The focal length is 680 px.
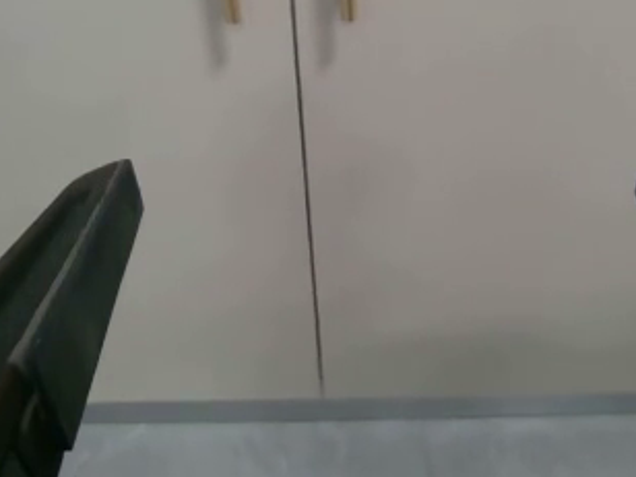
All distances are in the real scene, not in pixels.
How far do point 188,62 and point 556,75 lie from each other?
27.7 centimetres

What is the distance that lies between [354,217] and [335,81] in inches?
5.20

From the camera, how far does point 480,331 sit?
68.6 centimetres

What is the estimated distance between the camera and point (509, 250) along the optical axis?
0.62m

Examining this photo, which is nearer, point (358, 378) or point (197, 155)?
point (197, 155)

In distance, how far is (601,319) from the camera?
67.6 cm

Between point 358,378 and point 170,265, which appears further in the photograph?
point 358,378

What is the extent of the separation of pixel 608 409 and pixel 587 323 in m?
0.20

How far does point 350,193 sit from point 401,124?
7.7 cm

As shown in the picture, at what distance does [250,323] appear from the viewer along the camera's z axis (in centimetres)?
67.1

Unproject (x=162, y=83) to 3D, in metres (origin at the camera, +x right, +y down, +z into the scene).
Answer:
(-0.117, -0.117, 0.507)

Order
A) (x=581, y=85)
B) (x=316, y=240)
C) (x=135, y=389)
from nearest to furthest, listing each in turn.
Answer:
(x=581, y=85), (x=316, y=240), (x=135, y=389)

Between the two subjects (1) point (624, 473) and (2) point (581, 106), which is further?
(1) point (624, 473)

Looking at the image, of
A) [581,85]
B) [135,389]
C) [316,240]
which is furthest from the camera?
[135,389]

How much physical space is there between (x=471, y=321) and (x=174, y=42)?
0.39m

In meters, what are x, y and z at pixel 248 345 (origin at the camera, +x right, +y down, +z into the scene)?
(-0.070, 0.107, 0.693)

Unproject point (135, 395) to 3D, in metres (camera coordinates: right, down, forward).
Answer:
(-0.195, 0.166, 0.737)

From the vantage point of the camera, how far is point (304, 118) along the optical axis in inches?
20.78

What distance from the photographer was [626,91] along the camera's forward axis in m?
0.51

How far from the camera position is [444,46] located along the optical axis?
489mm

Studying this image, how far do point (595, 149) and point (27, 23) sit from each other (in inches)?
17.62

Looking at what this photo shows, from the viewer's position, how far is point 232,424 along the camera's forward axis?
0.84 metres

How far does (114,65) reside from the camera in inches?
19.55
